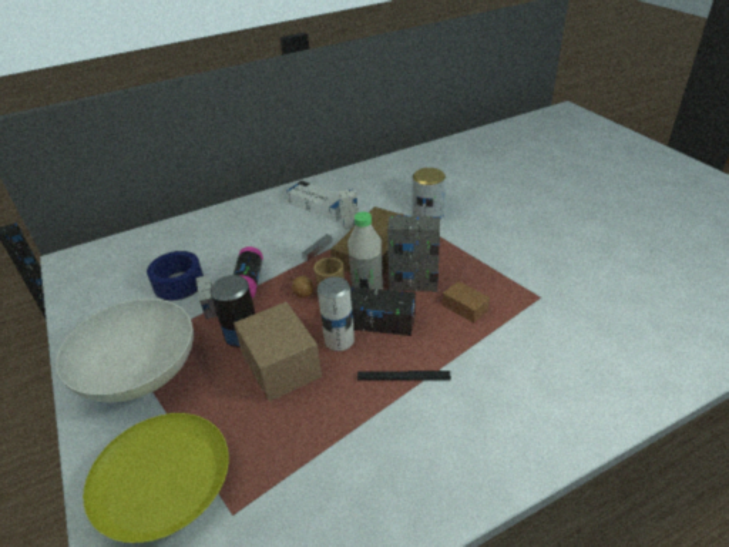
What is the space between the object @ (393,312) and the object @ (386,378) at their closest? 87 millimeters
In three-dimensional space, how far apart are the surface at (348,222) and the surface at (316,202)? 99 millimeters
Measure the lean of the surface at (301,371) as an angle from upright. 0 degrees
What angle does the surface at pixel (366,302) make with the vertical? 89 degrees
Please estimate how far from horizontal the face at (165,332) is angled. 40 degrees
